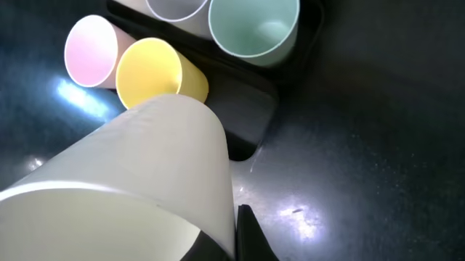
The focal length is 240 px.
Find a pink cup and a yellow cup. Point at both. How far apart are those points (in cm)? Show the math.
Pink cup: at (99, 42), depth ≈ 26.9 cm
Yellow cup: at (155, 72), depth ≈ 24.9 cm
Difference across the image ≈ 8.1 cm
Depth difference = 26.9 - 24.9 = 2.0 cm
Straight-line distance = √(difference across the image² + depth difference²) = √(8.1² + 2.0²) = 8.3 cm
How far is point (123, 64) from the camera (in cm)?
22.5
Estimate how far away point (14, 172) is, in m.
0.41
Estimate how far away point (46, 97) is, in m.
0.39
